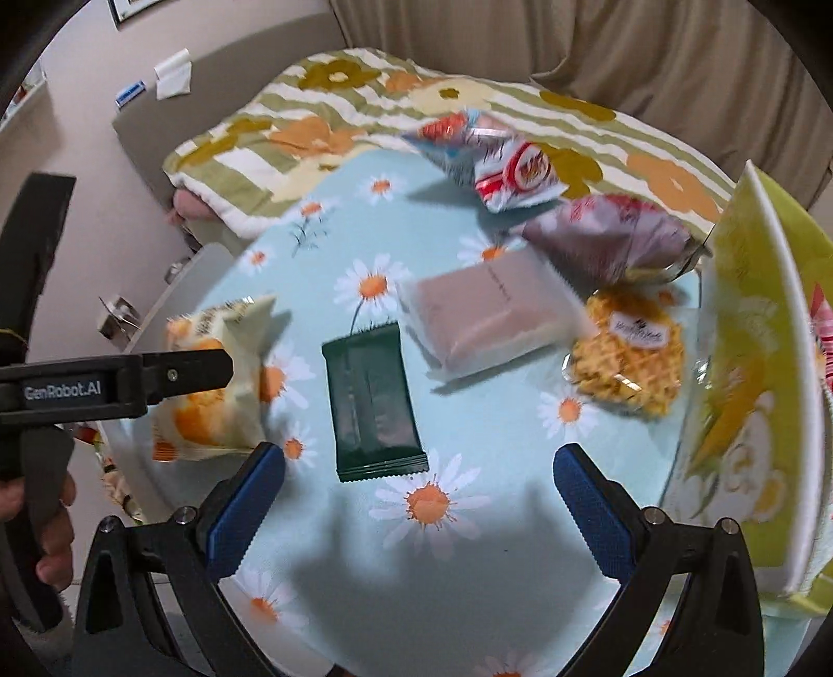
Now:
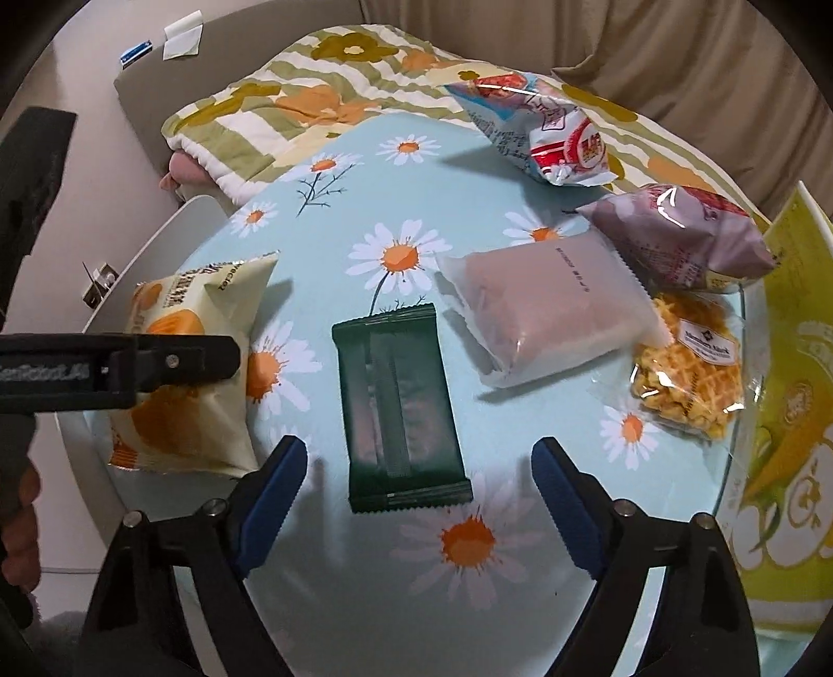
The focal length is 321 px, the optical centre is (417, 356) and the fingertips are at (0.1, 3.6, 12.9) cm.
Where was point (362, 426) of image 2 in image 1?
[344, 417]
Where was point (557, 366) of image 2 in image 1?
[490, 362]
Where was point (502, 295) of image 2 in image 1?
[442, 311]
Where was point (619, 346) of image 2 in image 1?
[551, 341]
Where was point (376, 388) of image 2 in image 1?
[353, 387]
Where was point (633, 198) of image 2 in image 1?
[557, 213]
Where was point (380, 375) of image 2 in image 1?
[356, 378]
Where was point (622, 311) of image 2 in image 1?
[545, 313]
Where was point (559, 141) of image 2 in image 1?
[499, 170]
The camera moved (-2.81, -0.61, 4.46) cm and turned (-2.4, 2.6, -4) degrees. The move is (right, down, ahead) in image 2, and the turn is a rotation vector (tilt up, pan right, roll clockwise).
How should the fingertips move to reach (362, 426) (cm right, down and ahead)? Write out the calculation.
In image 1: (344, 417)
Lens distortion: small
Without the rotation = (344, 417) rotated by (2.4, -2.6, 4) degrees = (325, 398)
Disparity in x = 325 - 362 = -37 px
Pixels from centre = 325 - 417 = -92 px
Depth = (focal length * move right - pixels from centre * move ahead) / disparity = (321 * (-2.81) - (-92) * 4.46) / (-37) = (-902.01 - (-410.32)) / (-37) = -491.69 / (-37) = 13.3 cm
Right of the camera: about -2.4 cm
Down from the camera: about 3.0 cm
From the fingertips = (right, down, depth) - fingertips = (-2.4, 3.0, 13.3) - (0.1, 3.6, 12.9) = (-2.5, -0.6, 0.4) cm
If I closed now, would that point be between the fingertips? maybe
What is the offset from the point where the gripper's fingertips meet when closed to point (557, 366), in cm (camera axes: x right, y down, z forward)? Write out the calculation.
In image 1: (490, 362)
Lens distortion: too large to triangulate
Depth: about 12.9 cm
Right of the camera: about 6.0 cm
Down from the camera: about 0.4 cm
From the fingertips = (right, down, depth) - fingertips = (6.0, 0.4, 12.9) - (0.1, 3.6, 12.9) = (5.9, -3.2, 0.0) cm
If I closed now, would that point be between the fingertips? no
